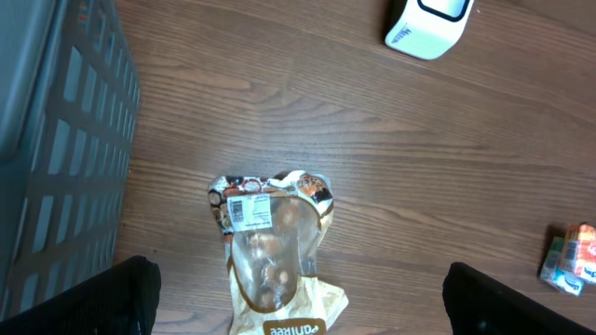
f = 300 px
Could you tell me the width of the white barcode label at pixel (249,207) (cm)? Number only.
4.7
